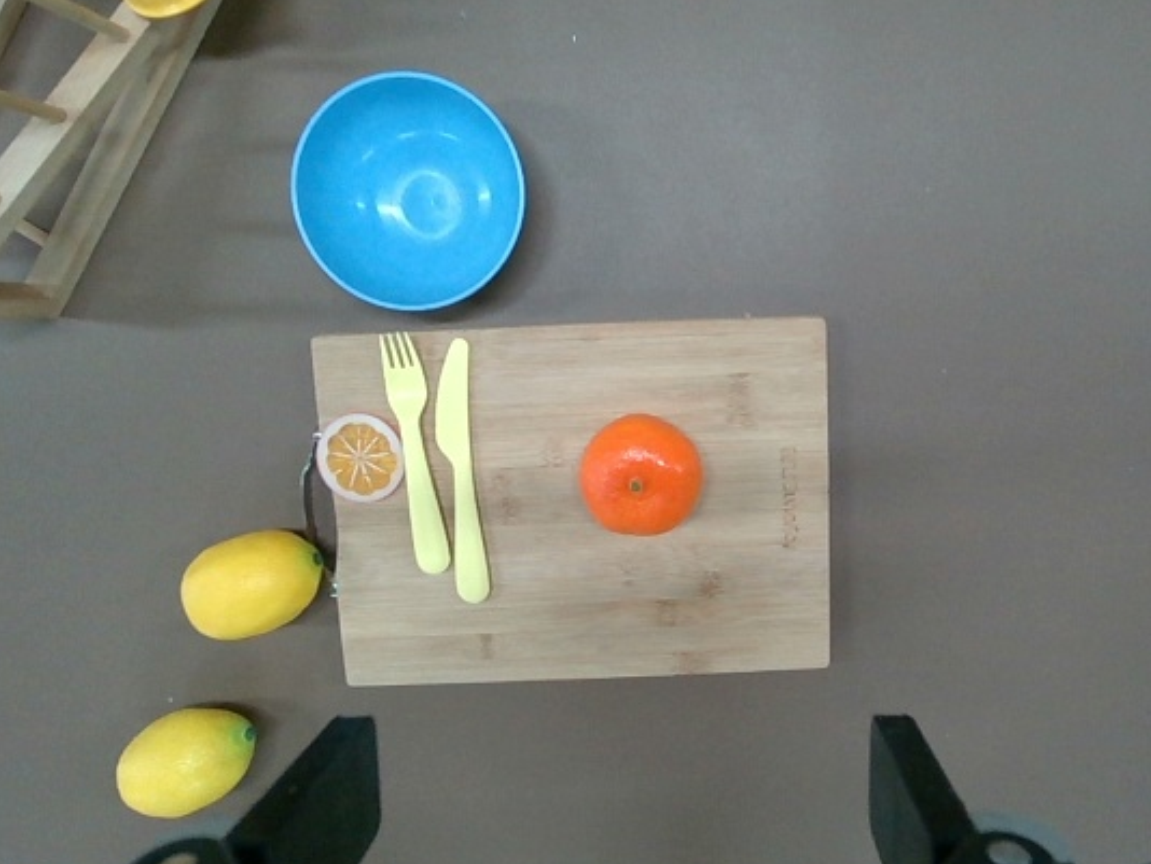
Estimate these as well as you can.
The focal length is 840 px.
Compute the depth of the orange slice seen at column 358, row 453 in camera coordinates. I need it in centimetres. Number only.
53.7
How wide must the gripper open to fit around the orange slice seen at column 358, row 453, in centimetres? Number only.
5.6
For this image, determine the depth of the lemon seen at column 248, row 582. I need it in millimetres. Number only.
513
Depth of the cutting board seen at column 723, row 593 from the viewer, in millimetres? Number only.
558
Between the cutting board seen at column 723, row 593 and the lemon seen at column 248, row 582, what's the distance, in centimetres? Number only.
29.9
